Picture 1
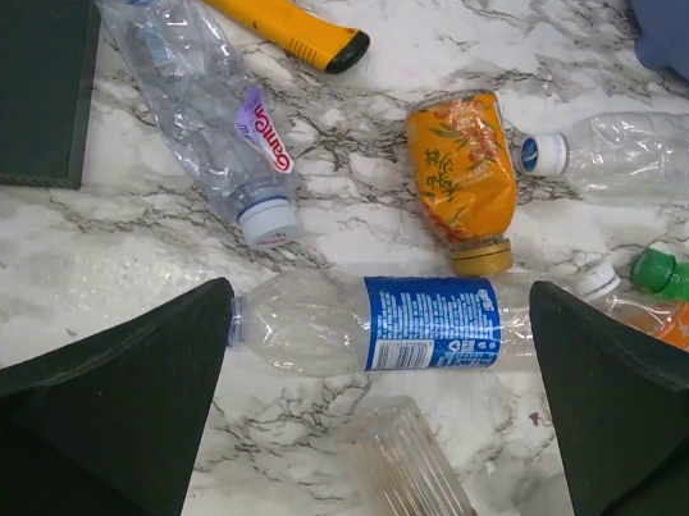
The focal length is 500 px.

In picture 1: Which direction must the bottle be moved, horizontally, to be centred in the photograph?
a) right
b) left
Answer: b
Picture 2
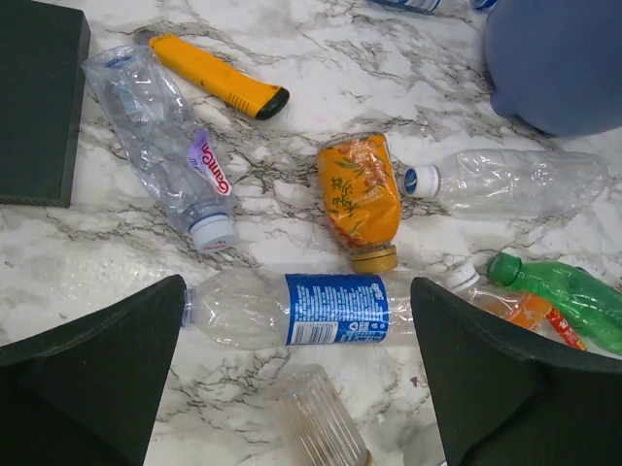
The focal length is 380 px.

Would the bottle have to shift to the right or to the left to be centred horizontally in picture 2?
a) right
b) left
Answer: b
